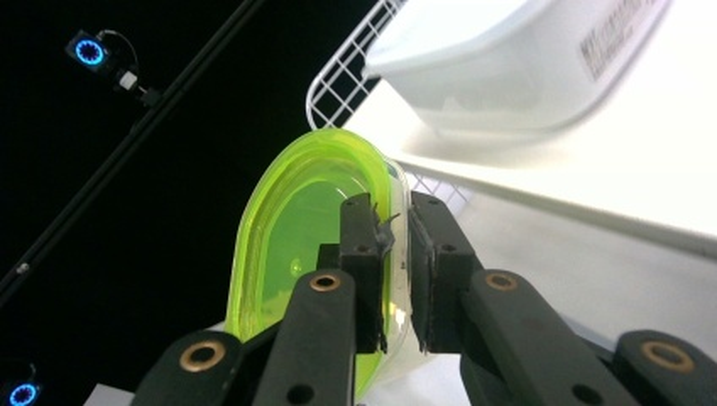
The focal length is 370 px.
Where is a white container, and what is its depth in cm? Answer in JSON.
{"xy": [516, 58], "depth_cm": 13.7}
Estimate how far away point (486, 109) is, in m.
0.172
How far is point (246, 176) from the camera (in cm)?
119.3
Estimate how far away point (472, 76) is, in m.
0.156
